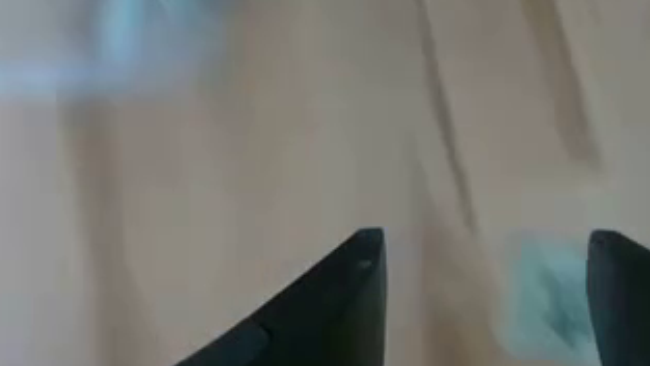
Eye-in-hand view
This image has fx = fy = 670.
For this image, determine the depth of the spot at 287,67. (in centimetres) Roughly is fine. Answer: Approx. 24 centimetres.
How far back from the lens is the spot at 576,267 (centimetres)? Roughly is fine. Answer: Approx. 20 centimetres.
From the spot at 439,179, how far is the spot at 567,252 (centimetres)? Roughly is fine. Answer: Approx. 5 centimetres.
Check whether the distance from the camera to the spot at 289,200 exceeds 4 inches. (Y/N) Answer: Y.
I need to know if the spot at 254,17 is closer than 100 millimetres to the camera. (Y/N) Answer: N.
